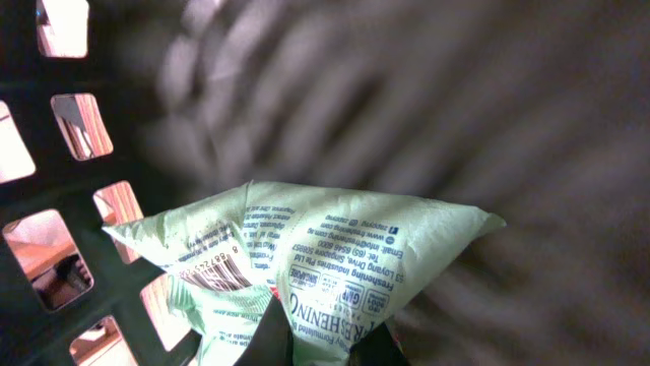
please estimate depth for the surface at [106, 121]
The camera is 0.109 metres from the surface at [106, 121].

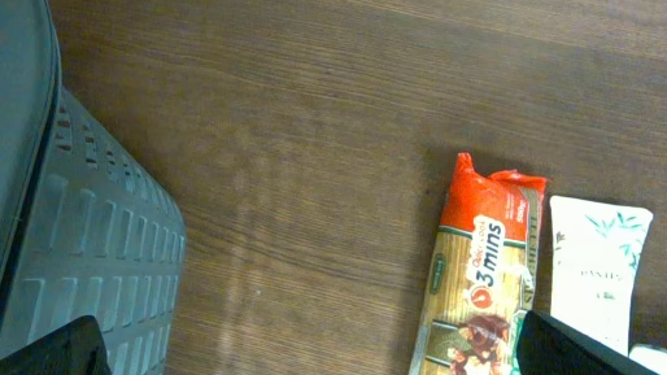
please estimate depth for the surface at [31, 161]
The camera is 0.118 metres from the surface at [31, 161].

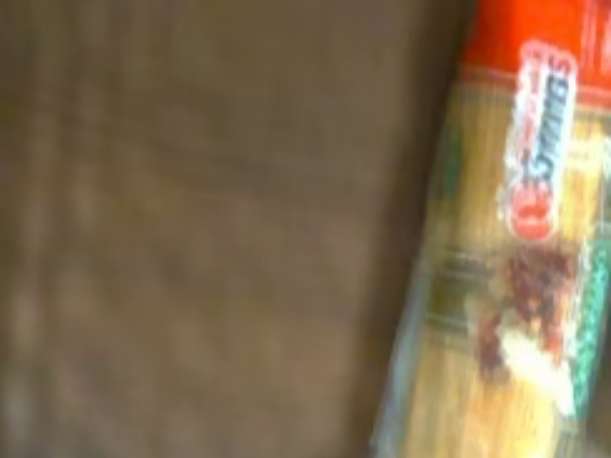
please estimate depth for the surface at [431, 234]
The camera is 0.341 metres from the surface at [431, 234].

